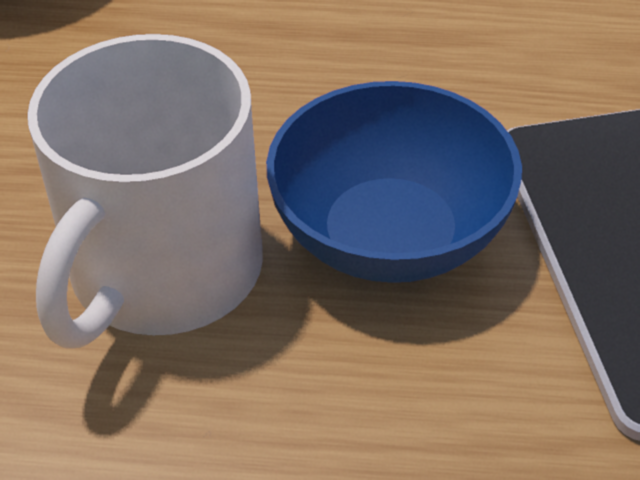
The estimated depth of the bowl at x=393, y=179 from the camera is 49.0 centimeters.
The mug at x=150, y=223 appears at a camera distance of 39.6 centimeters.
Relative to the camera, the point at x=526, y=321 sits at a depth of 44.3 centimeters.
